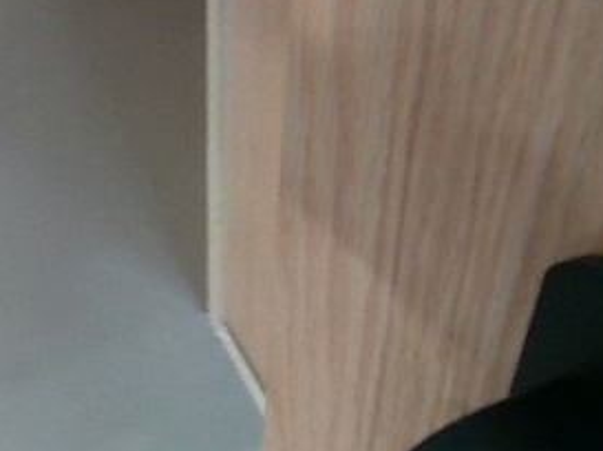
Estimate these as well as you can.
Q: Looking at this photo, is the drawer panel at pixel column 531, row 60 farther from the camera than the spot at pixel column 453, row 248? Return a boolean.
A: false
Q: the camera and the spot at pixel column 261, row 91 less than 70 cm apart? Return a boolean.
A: true
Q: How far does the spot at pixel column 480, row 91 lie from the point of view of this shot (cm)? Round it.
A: 15 cm
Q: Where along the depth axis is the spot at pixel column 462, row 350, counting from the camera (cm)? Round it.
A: 17 cm
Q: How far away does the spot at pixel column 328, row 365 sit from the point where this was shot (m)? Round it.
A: 0.22 m
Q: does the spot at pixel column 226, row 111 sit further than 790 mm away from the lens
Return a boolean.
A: false
